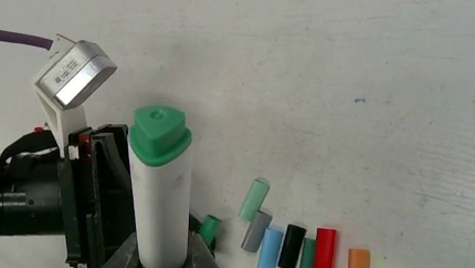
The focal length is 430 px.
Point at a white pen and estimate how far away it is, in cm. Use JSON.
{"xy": [161, 213], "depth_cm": 9.7}
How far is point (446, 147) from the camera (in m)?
0.249
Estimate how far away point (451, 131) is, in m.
0.248
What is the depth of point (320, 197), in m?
0.295
